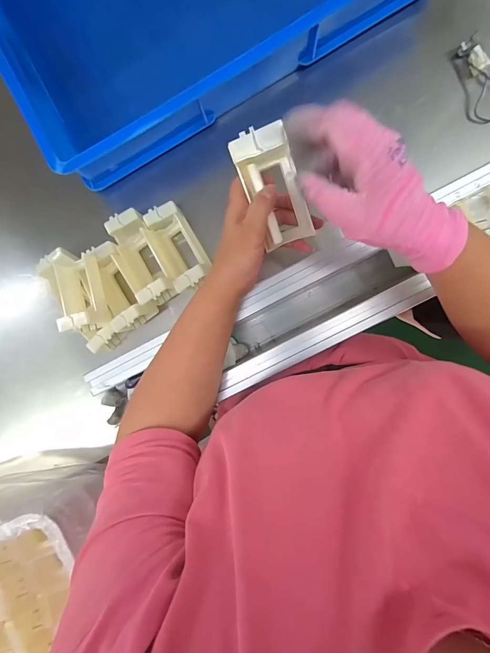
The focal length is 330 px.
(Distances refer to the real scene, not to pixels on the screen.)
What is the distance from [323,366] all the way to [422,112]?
0.404 metres

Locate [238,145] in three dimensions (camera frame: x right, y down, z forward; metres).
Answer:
(-0.005, -0.152, 0.279)

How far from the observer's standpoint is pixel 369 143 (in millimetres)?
224

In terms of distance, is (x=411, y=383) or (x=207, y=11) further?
(x=207, y=11)

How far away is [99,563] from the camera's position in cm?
20.5

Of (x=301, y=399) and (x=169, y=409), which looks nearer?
(x=301, y=399)

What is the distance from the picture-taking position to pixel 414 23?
48.7 cm

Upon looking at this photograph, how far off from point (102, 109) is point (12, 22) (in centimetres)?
17.7

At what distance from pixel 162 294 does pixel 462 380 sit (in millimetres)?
379

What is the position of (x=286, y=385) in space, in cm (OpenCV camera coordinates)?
(3.7, 5.3, 29.6)

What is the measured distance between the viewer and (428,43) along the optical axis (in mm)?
491

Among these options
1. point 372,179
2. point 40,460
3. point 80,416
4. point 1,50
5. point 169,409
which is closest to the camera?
point 372,179

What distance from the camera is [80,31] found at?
52.1 centimetres

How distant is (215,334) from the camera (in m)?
0.328

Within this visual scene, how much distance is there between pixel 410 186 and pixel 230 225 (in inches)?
5.80

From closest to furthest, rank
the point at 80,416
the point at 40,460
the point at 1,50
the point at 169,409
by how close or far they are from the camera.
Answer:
the point at 169,409
the point at 1,50
the point at 40,460
the point at 80,416

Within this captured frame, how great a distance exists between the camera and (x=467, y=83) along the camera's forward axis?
49.1cm

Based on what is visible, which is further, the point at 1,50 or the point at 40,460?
the point at 40,460

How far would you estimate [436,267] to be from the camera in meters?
0.265

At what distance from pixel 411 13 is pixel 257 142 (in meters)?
0.438

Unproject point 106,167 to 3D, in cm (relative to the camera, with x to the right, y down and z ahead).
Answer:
(-21.2, -24.2, 50.9)

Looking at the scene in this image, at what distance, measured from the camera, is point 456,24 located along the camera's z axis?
0.494m

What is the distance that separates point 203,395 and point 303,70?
1.664 feet
